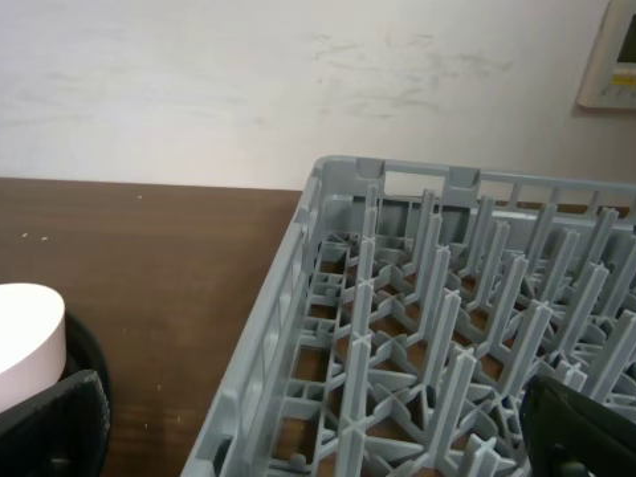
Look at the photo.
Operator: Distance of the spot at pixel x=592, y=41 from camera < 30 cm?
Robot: No
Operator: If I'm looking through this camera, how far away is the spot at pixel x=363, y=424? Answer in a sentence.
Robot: The spot at pixel x=363, y=424 appears at a camera distance of 26.0 cm.
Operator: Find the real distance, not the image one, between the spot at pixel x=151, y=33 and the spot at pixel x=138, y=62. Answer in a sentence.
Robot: As the crow flies, the spot at pixel x=151, y=33 to the spot at pixel x=138, y=62 is 4.1 cm.
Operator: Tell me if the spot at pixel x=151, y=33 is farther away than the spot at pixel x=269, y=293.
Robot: Yes
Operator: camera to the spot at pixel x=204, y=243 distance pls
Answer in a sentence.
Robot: The z-distance from the camera to the spot at pixel x=204, y=243 is 49.0 cm.
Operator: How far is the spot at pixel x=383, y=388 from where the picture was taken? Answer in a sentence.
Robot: Relative to the camera, the spot at pixel x=383, y=388 sits at a depth of 28.5 cm.
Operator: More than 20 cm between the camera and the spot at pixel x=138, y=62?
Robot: Yes
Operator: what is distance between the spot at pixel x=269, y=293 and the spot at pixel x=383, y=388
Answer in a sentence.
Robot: Going straight from the spot at pixel x=269, y=293 to the spot at pixel x=383, y=388 covers 10.6 cm.
